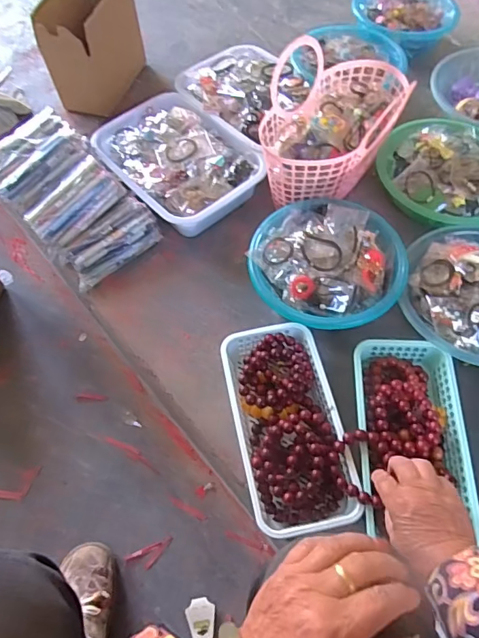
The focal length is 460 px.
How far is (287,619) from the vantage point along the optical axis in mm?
292

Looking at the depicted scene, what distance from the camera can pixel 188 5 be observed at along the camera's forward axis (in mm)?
1168

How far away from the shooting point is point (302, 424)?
57.8 centimetres

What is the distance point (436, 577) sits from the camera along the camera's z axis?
419 millimetres

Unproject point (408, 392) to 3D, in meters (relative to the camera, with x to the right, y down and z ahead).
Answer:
(0.216, 0.094, 0.594)

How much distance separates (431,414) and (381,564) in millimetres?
315

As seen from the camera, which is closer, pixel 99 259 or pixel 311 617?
pixel 311 617

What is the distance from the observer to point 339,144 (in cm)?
71.1

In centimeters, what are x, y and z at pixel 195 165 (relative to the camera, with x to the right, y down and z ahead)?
(-7.4, -26.0, 78.6)

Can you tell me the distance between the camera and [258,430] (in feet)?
2.077

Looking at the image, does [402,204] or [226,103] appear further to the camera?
[226,103]

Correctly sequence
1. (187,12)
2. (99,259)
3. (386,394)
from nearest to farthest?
1. (386,394)
2. (99,259)
3. (187,12)

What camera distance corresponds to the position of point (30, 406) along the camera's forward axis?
83.8 cm

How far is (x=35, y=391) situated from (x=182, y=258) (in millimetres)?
367

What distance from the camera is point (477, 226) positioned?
0.727 metres

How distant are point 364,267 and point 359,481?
0.285 m

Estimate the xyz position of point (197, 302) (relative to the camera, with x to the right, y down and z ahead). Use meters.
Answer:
(-0.067, -0.027, 0.742)

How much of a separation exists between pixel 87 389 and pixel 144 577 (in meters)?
0.330

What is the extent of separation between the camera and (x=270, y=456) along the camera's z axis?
0.574 meters

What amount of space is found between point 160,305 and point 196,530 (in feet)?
1.211

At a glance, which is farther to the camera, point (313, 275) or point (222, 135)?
point (222, 135)

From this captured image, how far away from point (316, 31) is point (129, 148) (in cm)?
48.9

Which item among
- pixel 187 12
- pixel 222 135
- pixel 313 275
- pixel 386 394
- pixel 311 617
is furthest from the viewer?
pixel 187 12
